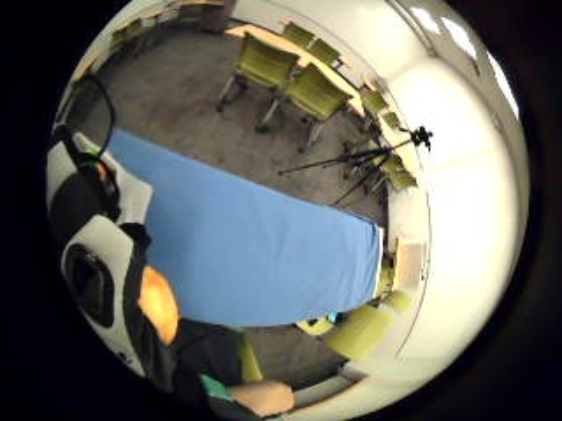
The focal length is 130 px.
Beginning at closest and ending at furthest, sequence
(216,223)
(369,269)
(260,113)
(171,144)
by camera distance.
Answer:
1. (216,223)
2. (369,269)
3. (171,144)
4. (260,113)

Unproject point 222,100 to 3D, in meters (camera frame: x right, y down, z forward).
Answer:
(-0.749, -1.211, 1.218)

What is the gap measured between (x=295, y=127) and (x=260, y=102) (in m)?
0.581

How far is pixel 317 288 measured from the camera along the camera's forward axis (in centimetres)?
43.8

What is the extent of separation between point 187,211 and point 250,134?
126.1cm

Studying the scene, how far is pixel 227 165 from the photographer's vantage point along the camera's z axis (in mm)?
1120

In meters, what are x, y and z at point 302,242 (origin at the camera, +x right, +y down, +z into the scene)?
(0.061, 0.141, 0.447)

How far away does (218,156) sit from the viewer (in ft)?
3.597

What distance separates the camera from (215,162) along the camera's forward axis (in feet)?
3.522

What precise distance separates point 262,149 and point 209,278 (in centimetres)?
127.7

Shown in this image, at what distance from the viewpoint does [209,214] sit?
0.324m

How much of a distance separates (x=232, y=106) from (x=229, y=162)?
0.785 meters

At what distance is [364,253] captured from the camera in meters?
0.599

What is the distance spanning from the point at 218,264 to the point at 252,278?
104 millimetres

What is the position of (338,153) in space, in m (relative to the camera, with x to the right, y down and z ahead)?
(0.815, -0.763, 1.894)

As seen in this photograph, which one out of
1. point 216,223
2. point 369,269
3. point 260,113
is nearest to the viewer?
point 216,223

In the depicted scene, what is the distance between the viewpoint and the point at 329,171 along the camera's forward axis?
5.590ft

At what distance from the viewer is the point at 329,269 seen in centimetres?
47.9

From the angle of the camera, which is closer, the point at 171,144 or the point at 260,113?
the point at 171,144

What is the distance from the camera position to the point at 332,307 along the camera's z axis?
0.455 metres

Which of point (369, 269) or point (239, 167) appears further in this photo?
point (239, 167)

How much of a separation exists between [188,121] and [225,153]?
1.849ft

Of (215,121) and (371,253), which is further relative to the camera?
(215,121)
